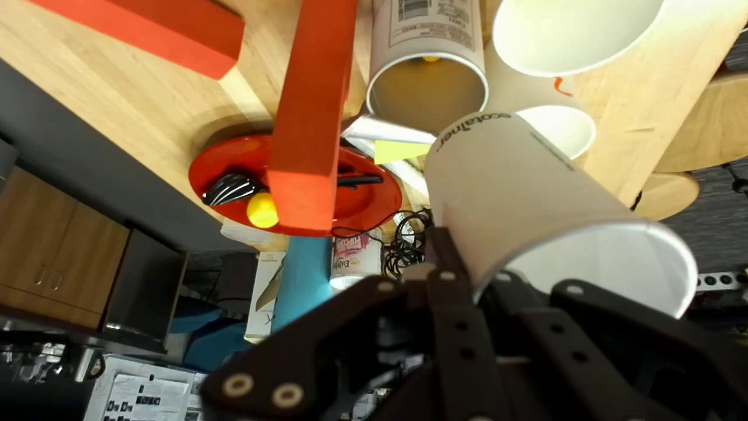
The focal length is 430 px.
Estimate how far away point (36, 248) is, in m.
2.430
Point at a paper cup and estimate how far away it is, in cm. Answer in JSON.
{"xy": [424, 91], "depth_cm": 30.2}
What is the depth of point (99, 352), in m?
3.451
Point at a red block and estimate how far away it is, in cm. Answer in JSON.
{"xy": [188, 31], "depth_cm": 29.1}
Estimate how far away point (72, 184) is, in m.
2.555
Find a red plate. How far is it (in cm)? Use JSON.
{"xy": [364, 205], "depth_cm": 56.2}
